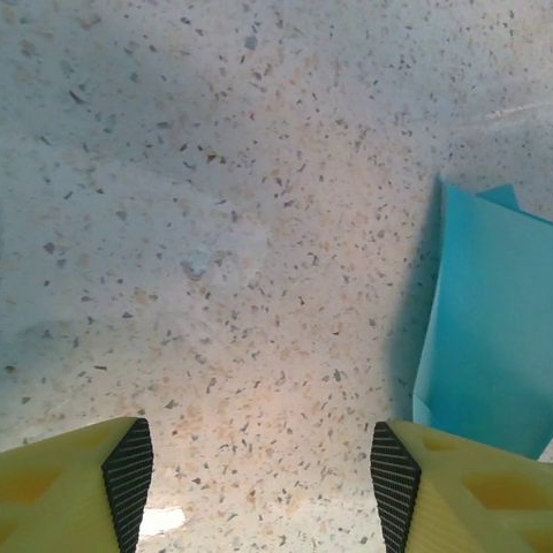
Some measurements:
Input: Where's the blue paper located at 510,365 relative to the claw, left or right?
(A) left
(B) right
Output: (B) right
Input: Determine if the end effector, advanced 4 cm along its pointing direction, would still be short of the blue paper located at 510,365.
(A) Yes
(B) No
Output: (A) Yes
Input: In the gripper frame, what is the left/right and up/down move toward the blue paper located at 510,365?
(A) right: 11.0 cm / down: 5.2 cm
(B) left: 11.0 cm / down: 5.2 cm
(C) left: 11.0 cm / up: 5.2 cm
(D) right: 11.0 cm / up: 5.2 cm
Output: (A) right: 11.0 cm / down: 5.2 cm
